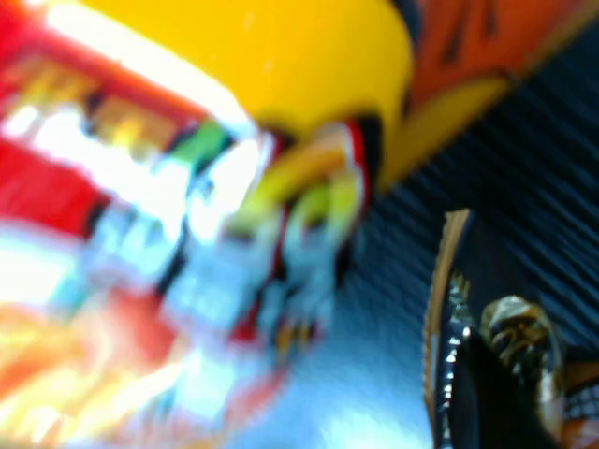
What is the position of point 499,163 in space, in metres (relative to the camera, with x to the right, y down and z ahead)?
(0.053, -0.019, 0.151)

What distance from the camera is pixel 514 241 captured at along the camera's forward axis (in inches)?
6.23

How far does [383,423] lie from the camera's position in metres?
0.188

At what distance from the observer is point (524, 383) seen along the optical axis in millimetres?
107

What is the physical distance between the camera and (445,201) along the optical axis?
0.512 ft

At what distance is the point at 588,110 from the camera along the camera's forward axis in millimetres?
147

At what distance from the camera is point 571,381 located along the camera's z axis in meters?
0.108

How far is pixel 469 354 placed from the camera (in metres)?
0.110

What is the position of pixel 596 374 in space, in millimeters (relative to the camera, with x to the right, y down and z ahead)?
(53, 25, 102)

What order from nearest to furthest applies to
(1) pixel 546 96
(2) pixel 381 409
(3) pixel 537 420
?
(3) pixel 537 420
(1) pixel 546 96
(2) pixel 381 409

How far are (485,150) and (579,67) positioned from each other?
1.17 inches

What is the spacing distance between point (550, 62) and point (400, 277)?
0.069 meters

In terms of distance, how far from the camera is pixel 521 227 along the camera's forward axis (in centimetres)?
15.7

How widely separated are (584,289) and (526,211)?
30 mm

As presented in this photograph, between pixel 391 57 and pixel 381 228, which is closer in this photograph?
pixel 391 57

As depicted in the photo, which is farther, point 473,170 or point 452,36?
point 473,170

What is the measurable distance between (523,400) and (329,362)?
0.304 feet

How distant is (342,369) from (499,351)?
8.0cm

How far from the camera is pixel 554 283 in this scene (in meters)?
0.162

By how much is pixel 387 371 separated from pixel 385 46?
11.9cm

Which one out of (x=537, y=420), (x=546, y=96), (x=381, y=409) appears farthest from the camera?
(x=381, y=409)

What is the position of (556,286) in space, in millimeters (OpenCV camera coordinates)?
(73, 14, 162)

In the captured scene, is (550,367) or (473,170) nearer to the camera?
(550,367)
